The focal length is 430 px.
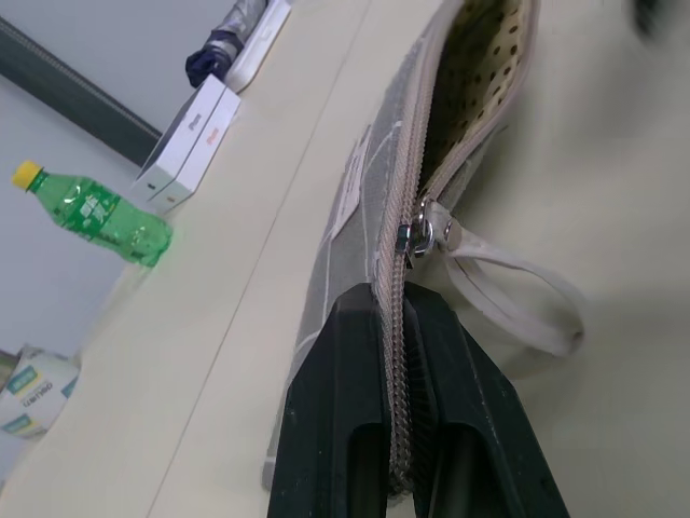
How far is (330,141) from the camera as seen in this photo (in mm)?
313

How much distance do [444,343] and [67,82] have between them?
0.955 m

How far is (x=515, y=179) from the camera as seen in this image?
0.525 feet

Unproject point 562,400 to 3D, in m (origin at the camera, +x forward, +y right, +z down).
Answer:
(0.108, 0.056, 0.035)

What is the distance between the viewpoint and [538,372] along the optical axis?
0.115 meters

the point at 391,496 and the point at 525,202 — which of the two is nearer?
the point at 391,496

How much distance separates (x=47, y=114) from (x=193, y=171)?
1.655ft

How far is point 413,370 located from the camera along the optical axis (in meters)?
0.070

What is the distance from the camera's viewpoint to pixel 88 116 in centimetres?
82.0

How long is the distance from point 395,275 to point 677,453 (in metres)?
0.071

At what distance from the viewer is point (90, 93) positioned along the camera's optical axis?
0.802 m

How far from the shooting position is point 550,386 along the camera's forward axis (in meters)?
0.111

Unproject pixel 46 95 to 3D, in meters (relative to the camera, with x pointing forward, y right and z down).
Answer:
(0.786, -0.552, -0.312)

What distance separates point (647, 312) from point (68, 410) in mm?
511

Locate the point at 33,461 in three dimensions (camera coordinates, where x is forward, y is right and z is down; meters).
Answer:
(0.432, -0.315, 0.203)

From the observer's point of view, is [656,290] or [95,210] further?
[95,210]

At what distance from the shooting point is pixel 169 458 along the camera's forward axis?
24.8cm

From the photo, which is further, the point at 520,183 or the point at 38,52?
the point at 38,52

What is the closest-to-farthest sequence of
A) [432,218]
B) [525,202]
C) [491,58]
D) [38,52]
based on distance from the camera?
[432,218] < [491,58] < [525,202] < [38,52]

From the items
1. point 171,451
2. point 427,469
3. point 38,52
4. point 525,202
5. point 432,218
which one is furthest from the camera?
point 38,52

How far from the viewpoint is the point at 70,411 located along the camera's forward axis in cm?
43.1

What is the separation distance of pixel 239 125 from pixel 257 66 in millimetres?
149

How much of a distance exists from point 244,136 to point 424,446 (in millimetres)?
479
